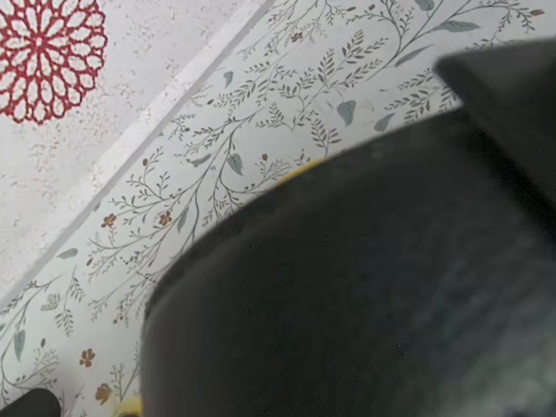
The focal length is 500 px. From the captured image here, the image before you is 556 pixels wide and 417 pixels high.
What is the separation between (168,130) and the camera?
0.59 m

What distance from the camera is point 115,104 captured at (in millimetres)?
568

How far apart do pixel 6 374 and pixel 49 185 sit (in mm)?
193

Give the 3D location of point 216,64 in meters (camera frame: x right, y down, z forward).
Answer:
(-0.082, -0.173, 0.625)

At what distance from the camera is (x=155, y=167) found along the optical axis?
558 mm

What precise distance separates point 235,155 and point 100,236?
0.555ft

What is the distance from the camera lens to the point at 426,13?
1.752ft

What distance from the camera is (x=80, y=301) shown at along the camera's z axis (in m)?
0.49

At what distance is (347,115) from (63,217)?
0.34 meters

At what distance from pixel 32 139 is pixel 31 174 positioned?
39 mm

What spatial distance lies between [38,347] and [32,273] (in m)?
0.10

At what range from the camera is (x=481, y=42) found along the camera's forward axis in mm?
488

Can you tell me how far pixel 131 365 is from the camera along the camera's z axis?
0.43 metres

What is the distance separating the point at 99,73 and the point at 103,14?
0.06 metres

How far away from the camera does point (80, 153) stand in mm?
555

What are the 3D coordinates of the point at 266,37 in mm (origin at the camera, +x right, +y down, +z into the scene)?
(-19, -199, 616)

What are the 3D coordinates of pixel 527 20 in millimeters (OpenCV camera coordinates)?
(211, -157, 483)

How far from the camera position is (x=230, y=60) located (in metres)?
0.62
